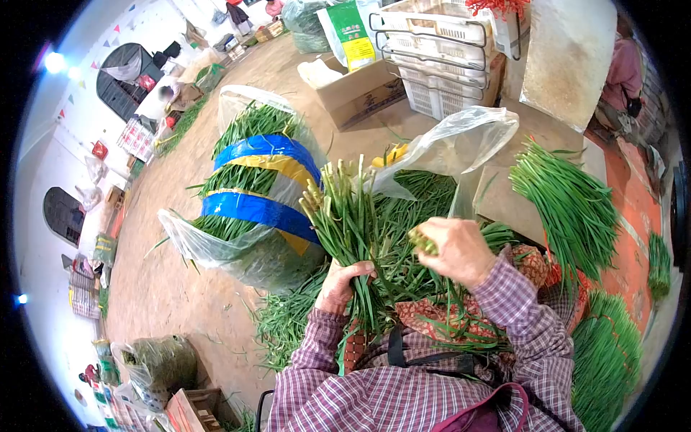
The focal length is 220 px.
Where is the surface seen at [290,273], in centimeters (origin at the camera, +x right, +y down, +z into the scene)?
(-18.8, 17.3, 65.3)

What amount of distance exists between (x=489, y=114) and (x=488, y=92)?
0.651 meters

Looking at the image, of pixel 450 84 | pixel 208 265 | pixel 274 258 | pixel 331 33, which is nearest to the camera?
pixel 208 265

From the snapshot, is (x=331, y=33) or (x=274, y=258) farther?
(x=331, y=33)

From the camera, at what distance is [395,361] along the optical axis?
356mm

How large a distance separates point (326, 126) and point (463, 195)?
1.007 metres

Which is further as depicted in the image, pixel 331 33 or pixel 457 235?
pixel 331 33

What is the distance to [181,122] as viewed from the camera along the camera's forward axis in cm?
254.6

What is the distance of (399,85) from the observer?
1.077 m

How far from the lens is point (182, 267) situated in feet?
4.134

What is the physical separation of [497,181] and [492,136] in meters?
0.116

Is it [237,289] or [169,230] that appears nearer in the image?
[169,230]

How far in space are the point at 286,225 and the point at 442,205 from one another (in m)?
0.585

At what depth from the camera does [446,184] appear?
2.853 feet

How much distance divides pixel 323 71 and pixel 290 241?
0.910 metres

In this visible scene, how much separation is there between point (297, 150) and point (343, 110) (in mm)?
682

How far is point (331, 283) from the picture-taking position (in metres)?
0.361

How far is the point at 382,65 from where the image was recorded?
89.6cm

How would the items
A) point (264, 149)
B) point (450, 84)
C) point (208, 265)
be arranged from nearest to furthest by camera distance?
point (208, 265)
point (264, 149)
point (450, 84)

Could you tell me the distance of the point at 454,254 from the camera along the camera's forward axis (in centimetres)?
24.6

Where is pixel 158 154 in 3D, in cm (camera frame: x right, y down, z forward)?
(-315.7, -103.0, 248.0)

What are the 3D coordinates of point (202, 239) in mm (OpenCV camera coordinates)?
(-331, 49, 411)

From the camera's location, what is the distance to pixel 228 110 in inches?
22.33
